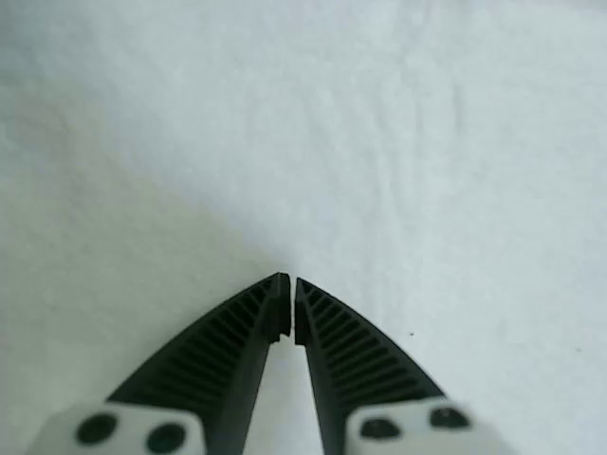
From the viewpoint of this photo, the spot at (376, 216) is 12.8 centimeters away.
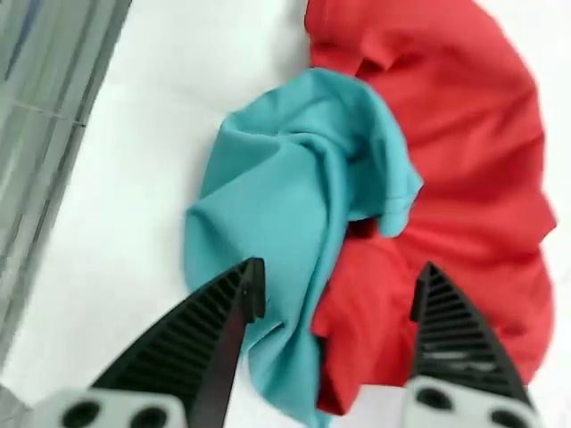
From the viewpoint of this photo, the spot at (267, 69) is 29.5 centimeters away.
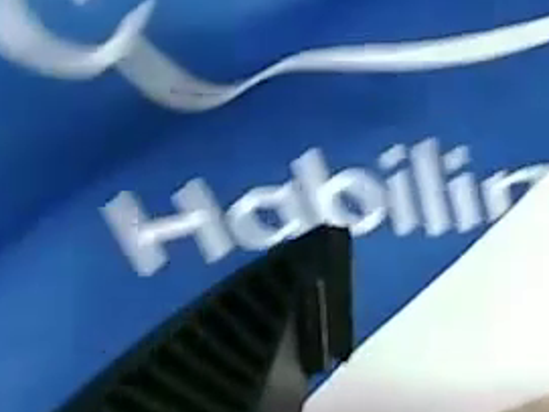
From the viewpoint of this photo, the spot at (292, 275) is 12.2 centimeters away.
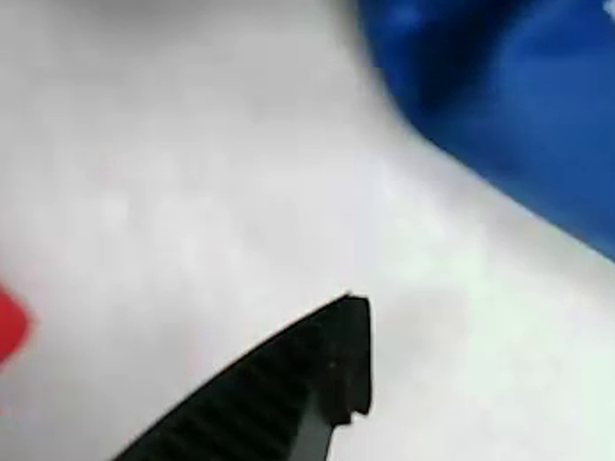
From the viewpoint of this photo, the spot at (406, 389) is 20.3 centimeters away.
